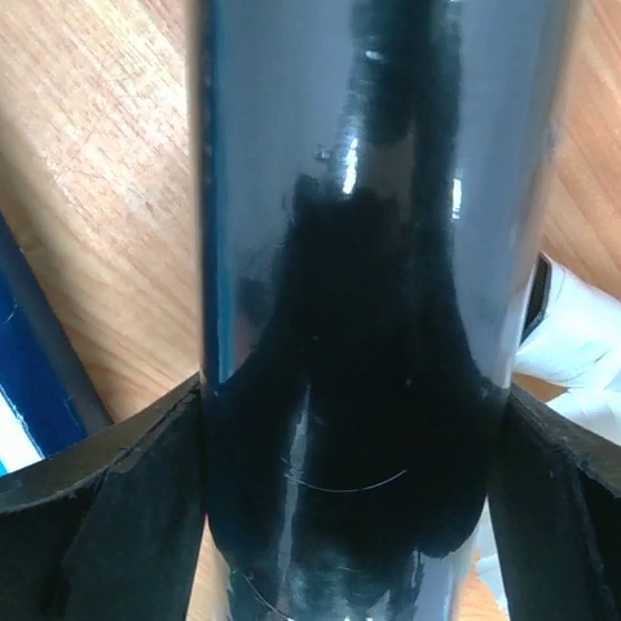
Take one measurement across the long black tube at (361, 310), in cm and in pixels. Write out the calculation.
Physical span ≈ 5.9 cm
Edge pixels: (205, 310), (524, 310)
Span in pixels = 524 - 205 = 319 px
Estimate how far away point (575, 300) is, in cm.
13.3
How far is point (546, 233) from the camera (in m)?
0.15
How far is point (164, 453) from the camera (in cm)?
10.4
